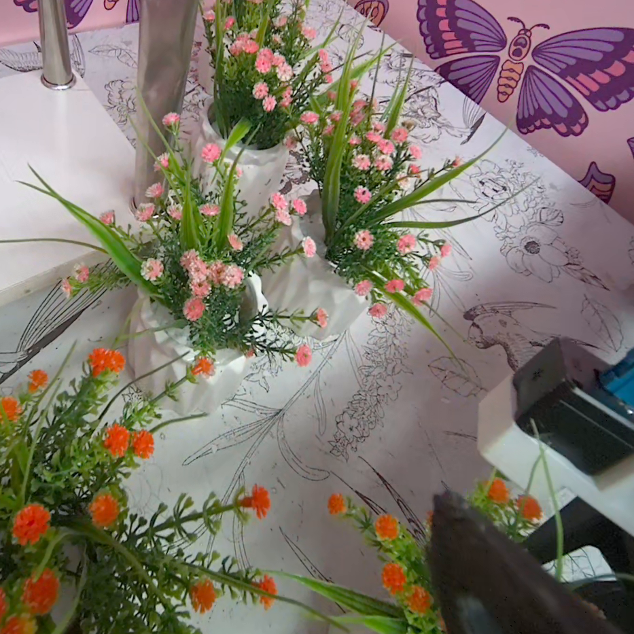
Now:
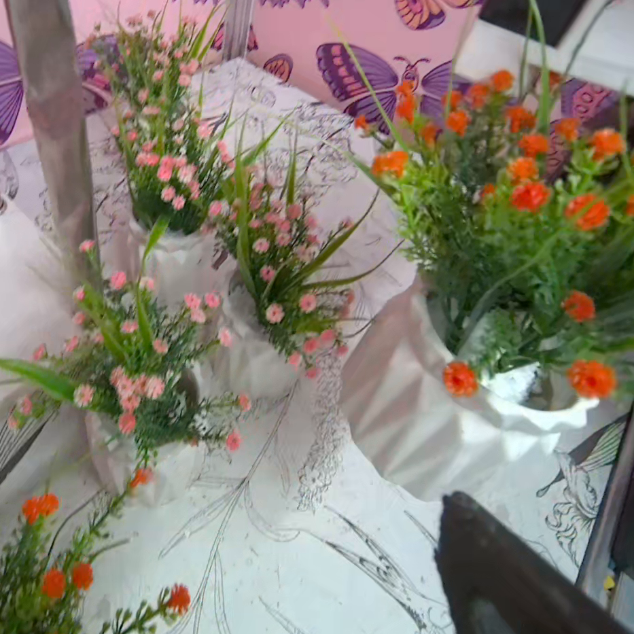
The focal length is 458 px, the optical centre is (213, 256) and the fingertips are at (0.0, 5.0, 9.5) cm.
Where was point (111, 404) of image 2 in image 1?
[174, 289]
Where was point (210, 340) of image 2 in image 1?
[292, 248]
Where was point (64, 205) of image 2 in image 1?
[154, 72]
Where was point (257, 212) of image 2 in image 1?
[356, 129]
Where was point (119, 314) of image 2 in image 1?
[197, 198]
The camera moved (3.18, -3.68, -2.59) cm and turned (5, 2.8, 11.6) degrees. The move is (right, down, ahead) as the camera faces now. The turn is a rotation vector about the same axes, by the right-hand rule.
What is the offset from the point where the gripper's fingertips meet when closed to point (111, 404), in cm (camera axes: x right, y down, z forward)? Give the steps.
Match in image 1: (174, 289)
Lens distortion: small, but non-square pixels can throw off triangulation
Depth ≈ 25.9 cm
Right of the camera ≈ -5.8 cm
Down from the camera ≈ 7.9 cm
Offset = (right, down, depth) - fingertips = (-5.8, 7.9, 25.9) - (0.0, 5.0, 9.5) = (-5.8, 2.9, 16.4) cm
Is that point where the fingertips would close? no
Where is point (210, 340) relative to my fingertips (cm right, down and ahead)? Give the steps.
Match in image 1: (292, 248)
Lens distortion: small, but non-square pixels can throw off triangulation
Depth ≈ 27.5 cm
Right of the camera ≈ -0.2 cm
Down from the camera ≈ 4.8 cm
Offset = (right, down, depth) - fingertips = (-0.2, 4.8, 27.5) - (0.0, 5.0, 9.5) = (-0.2, -0.2, 18.0) cm
Is that point where the fingertips would close? no
